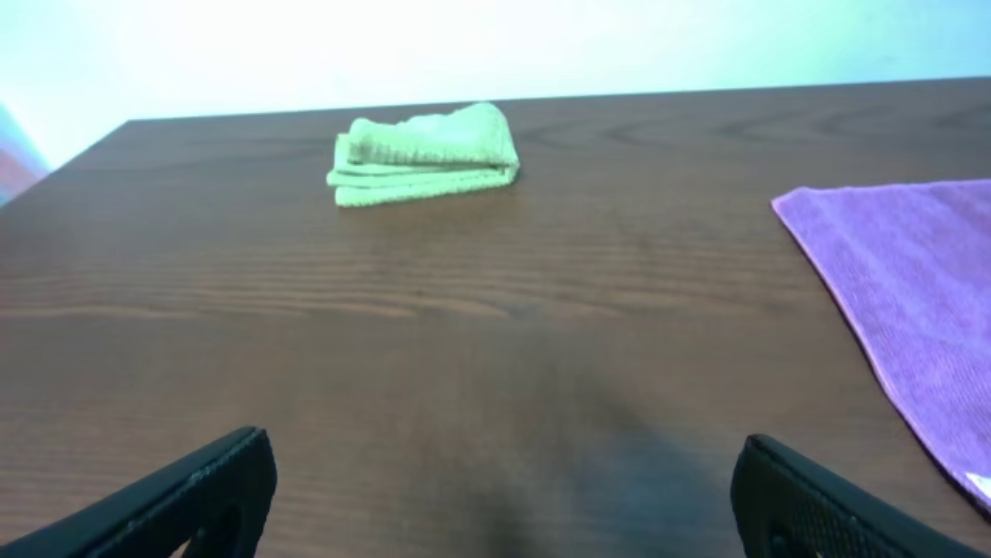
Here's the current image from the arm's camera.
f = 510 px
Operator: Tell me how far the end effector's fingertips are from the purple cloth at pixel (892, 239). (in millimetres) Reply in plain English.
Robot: The gap from the gripper tips to the purple cloth at pixel (892, 239) is around 380 millimetres.
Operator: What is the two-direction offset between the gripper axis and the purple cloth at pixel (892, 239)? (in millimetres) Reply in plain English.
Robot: To center the purple cloth at pixel (892, 239) on the tool axis, the gripper moves 276 millimetres right and 56 millimetres down.
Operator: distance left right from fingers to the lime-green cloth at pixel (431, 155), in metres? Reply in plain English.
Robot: In the left-right direction, the lime-green cloth at pixel (431, 155) is displaced from the claw by 0.057 metres left.
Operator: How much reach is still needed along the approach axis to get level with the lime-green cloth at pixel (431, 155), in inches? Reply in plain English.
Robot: Projected onto the approach axis, the distance from the fingertips to the lime-green cloth at pixel (431, 155) comes to 14.0 inches.
